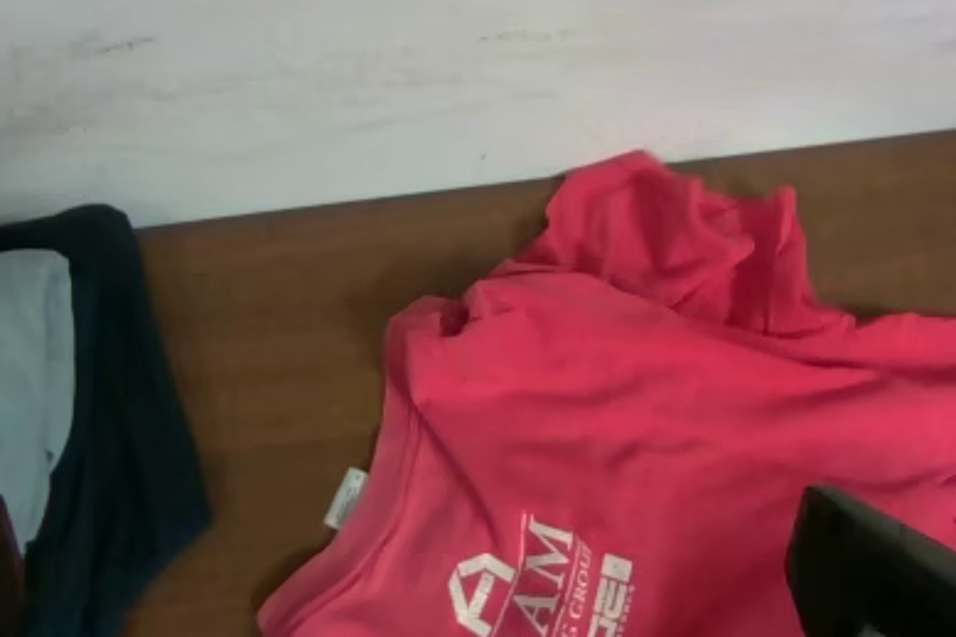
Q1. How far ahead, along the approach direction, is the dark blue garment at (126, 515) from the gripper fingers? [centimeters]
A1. 24.5 centimeters.

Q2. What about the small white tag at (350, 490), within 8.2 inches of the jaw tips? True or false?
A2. False.

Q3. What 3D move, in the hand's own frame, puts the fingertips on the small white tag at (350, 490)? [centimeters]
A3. 3.3 centimeters left; 24.6 centimeters down; 27.2 centimeters forward.

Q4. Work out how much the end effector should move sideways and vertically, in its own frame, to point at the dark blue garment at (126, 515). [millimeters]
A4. 150 millimeters left; 240 millimeters down.

